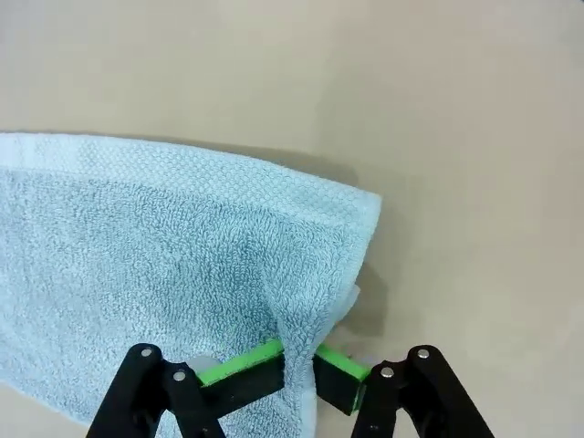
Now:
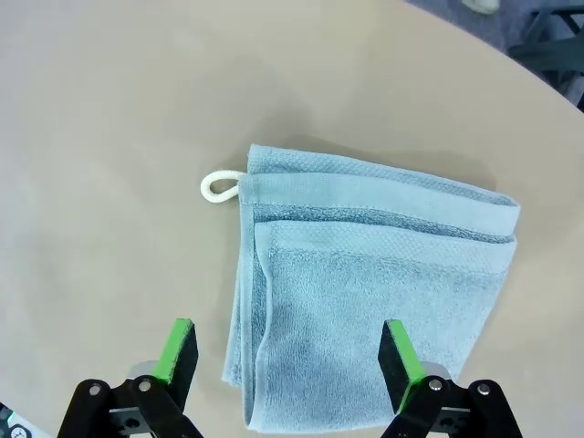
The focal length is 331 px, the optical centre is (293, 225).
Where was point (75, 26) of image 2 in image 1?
out of view
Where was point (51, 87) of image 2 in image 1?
out of view
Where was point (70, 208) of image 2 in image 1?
out of view
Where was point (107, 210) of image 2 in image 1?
out of view
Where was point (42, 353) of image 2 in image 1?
out of view
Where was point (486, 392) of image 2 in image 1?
on the gripper
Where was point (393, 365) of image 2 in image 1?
on the gripper
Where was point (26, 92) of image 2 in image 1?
out of view
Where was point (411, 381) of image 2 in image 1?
on the gripper
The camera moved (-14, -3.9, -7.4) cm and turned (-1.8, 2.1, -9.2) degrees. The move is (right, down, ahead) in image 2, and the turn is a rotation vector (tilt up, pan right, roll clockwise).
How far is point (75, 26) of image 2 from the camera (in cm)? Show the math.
In image 1: out of view, so can't triangulate
Depth: about 15.6 cm
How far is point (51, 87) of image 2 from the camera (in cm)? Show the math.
In image 1: out of view, so can't triangulate
Depth: about 17.1 cm
